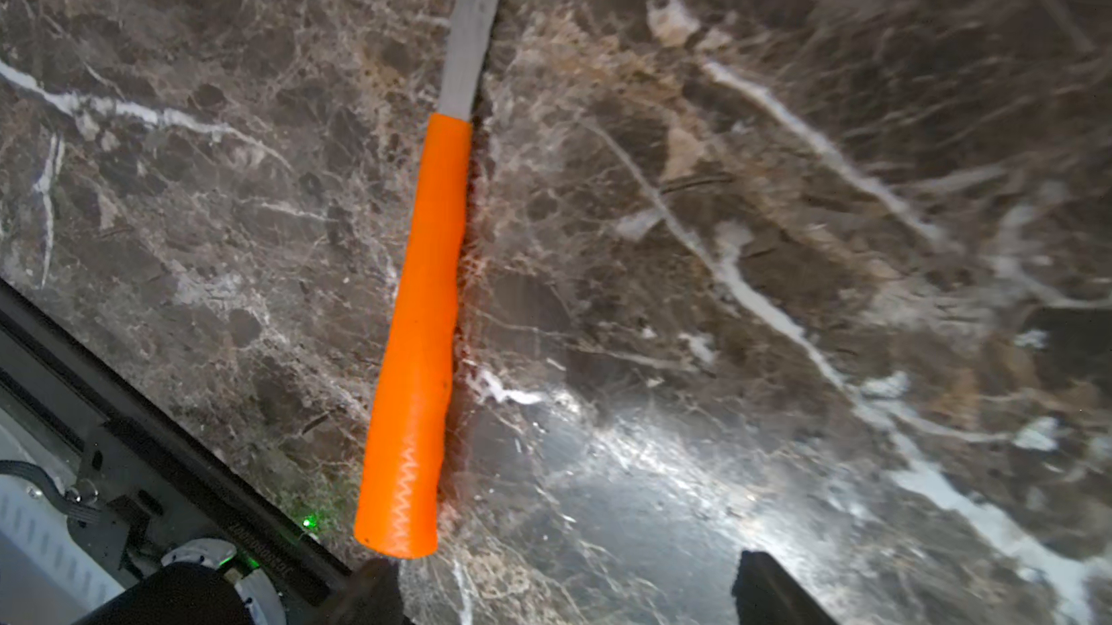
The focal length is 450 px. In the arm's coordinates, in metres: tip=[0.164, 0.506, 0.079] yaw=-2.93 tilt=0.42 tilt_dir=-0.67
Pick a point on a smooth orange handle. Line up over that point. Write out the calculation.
Smooth orange handle: at (411, 398)
Spot straight below the gripper: (623, 452)
Gap right in the image: about -0.070 m
Gap up in the image: about 0.018 m
Image right, in the arm's axes = (cos(yaw), sin(yaw)) = (cos(-2.93), sin(-2.93)) = (-0.978, -0.210)
Image up, in the arm's axes = (-sin(yaw), cos(yaw)) = (0.210, -0.978)
Move = gap right * image right + gap up * image up = -0.070 * (-0.978, -0.210) + 0.018 * (0.210, -0.978) = (0.072, -0.003) m
Target = tip + move = (0.164, 0.506) + (0.072, -0.003) = (0.236, 0.503) m
Distance to move = sqrt(0.072^2 + (-0.003)^2) = 0.072 m
Lined up already (within 0.02 m)? 0.072 >= 0.02, so no
